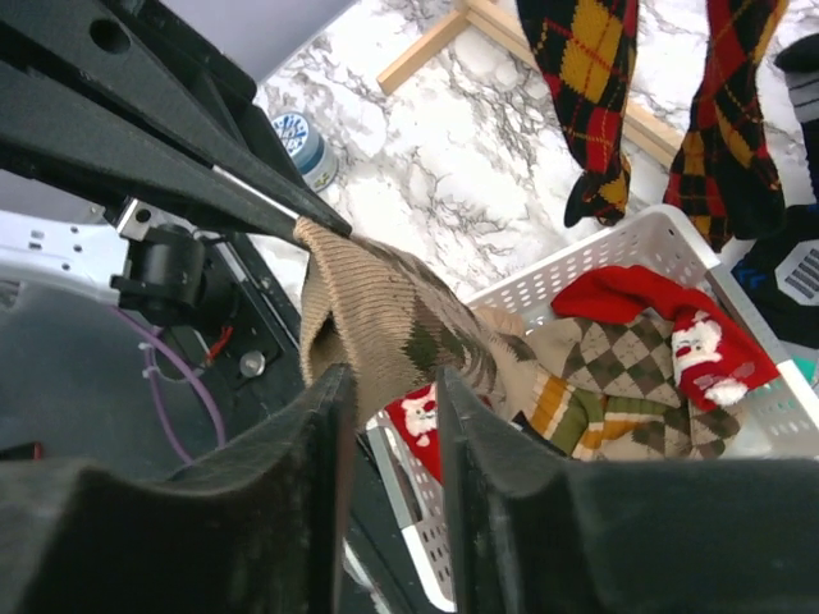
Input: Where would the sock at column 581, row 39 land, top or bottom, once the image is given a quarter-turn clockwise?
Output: bottom
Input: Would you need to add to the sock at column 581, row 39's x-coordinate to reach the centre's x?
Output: no
